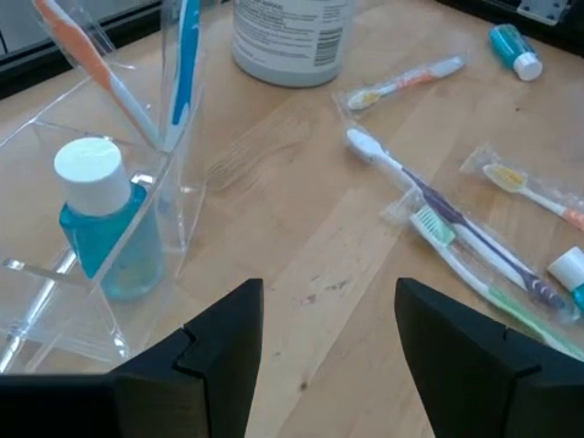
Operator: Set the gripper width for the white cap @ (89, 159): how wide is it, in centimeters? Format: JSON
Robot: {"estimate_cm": 2}
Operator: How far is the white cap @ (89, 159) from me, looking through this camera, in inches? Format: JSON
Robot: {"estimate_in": 6}
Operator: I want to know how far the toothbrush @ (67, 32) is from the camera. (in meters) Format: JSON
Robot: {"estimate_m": 0.17}
